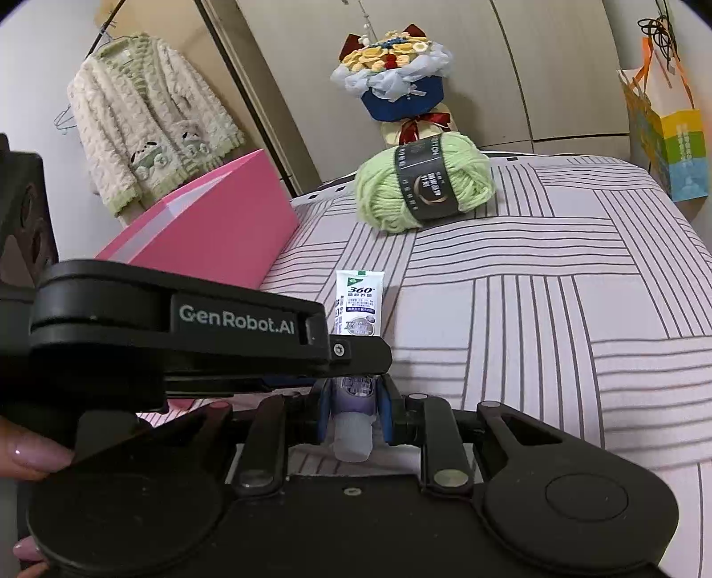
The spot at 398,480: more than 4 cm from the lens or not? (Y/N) Y.
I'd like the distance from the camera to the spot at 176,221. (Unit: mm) Close to 231 mm.
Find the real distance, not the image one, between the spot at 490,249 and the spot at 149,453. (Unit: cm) Roughly 24.3 cm in a straight line.
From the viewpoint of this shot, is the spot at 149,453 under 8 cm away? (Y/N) Y.
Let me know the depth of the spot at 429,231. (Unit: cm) It's about 28.5 cm away.
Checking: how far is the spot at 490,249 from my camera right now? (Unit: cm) 23.4 cm or so.
